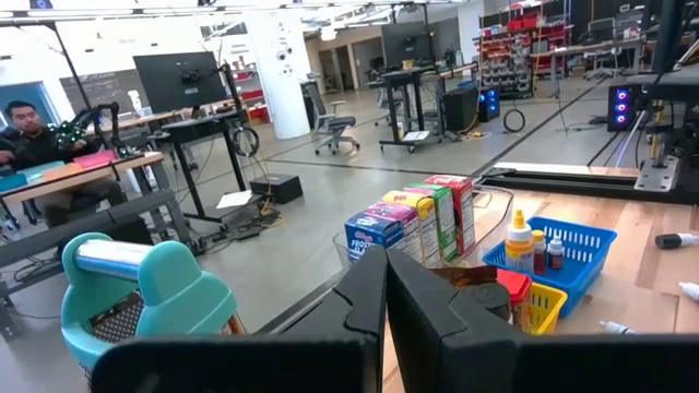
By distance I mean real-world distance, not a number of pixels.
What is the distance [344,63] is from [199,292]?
494.4 centimetres

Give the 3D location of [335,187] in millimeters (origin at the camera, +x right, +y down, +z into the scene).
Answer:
(-143, -112, 3057)

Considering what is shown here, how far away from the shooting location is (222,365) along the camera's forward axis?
0.035 meters

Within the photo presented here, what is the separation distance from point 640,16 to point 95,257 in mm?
4933

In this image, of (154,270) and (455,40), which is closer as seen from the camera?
(154,270)

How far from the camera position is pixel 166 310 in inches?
8.20

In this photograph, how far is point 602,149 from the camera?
2599mm

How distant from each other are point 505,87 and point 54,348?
4.741 metres

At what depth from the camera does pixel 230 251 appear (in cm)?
233.1

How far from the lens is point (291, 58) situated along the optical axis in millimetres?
4337

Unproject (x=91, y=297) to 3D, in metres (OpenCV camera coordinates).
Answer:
(-0.196, 0.073, 0.263)

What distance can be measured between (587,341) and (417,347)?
0.041 m

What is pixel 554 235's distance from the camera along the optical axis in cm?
51.5

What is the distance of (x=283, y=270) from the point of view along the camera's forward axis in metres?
1.931

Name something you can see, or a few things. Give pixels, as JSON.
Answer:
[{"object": "person", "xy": [24, 121]}]

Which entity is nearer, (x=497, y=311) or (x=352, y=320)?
(x=352, y=320)

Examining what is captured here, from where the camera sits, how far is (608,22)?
3755mm

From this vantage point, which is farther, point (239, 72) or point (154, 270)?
point (239, 72)
